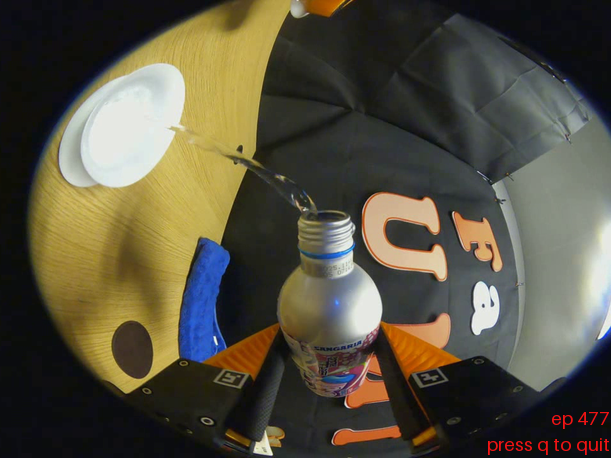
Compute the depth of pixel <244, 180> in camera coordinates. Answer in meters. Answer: 0.610
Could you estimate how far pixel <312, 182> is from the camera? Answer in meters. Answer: 0.600
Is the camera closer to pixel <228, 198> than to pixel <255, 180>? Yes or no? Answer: yes
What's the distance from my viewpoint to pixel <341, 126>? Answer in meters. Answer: 0.696
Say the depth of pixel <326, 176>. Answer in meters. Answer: 0.613
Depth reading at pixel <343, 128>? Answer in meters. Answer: 0.692
